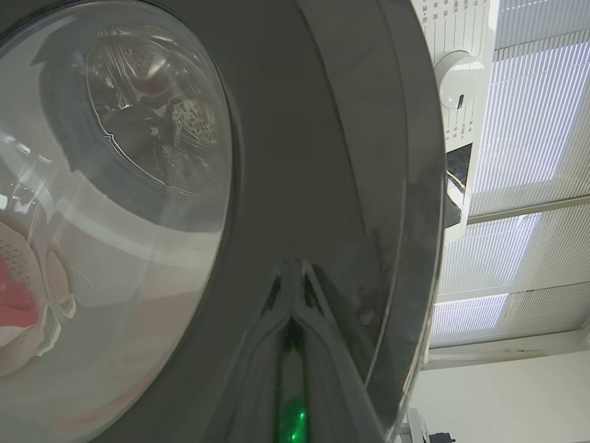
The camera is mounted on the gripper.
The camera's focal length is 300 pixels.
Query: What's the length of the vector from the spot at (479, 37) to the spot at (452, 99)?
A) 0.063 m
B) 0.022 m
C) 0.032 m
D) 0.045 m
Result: A
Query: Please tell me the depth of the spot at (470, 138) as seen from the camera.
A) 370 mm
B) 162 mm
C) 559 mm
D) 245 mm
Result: A
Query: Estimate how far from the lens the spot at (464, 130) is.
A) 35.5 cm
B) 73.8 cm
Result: A
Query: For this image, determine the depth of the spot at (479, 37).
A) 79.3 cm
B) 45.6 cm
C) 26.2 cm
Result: C
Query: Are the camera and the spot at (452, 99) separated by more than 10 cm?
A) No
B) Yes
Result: B
